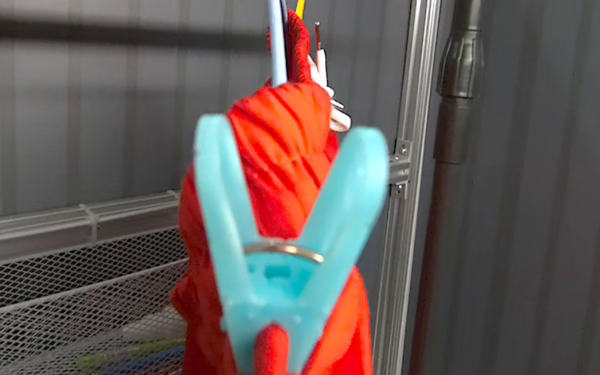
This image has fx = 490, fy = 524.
So how far away from us is the surface at column 238, row 351 in this picture?
Options: 3 inches | 12 inches | 23 inches | 6 inches
3 inches
Report the depth value at the surface at column 460, row 132.
Options: 38 inches | 24 inches | 10 inches | 16 inches
16 inches
Find the distance between the surface at column 265, row 202 and the camera.
Options: 2 inches | 9 inches | 5 inches
5 inches
